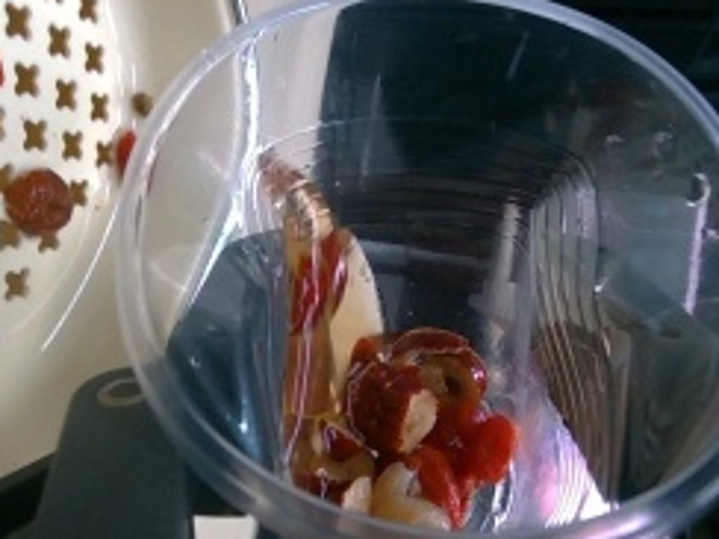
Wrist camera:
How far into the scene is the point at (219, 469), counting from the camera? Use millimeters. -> 64 millimeters
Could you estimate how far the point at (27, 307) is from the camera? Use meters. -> 0.136 meters
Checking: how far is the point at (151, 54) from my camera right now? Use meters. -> 0.153 meters
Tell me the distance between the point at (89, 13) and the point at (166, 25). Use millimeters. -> 18 millimeters
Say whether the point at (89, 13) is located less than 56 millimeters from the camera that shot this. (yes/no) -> No
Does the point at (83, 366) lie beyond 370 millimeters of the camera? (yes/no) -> No
